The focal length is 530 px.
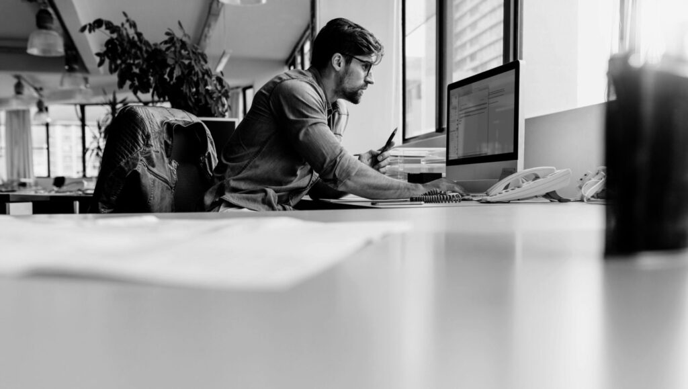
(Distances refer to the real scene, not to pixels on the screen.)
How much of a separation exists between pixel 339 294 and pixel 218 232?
0.18 m

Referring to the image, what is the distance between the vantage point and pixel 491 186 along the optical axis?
1.81 meters

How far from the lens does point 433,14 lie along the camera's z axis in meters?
3.96

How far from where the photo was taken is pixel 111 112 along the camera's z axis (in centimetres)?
458

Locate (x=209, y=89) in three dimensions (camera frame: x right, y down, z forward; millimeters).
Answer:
(-935, -736, 3725)

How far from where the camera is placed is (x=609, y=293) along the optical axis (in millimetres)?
249

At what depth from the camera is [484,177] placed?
195 cm

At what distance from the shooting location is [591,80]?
7.57ft

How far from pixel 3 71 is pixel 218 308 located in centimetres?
1087

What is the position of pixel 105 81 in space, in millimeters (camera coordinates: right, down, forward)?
(-4477, -2121, 10039)

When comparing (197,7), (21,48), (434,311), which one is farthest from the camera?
(21,48)

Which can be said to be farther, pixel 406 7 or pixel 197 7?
pixel 197 7

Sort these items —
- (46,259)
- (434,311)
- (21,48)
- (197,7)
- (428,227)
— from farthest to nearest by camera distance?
(21,48), (197,7), (428,227), (46,259), (434,311)

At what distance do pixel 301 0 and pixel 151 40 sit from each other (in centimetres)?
307

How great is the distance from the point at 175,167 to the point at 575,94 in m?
1.70

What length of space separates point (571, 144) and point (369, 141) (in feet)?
7.39

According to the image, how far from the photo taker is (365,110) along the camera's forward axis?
4.13 meters

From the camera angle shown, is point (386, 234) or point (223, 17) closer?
point (386, 234)

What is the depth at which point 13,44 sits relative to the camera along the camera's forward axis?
8484 millimetres

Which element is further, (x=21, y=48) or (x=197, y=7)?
(x=21, y=48)

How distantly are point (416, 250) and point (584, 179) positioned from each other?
133 centimetres

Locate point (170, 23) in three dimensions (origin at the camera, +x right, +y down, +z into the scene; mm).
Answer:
(-2467, -2434, 7617)

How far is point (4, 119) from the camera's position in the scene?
1232 centimetres
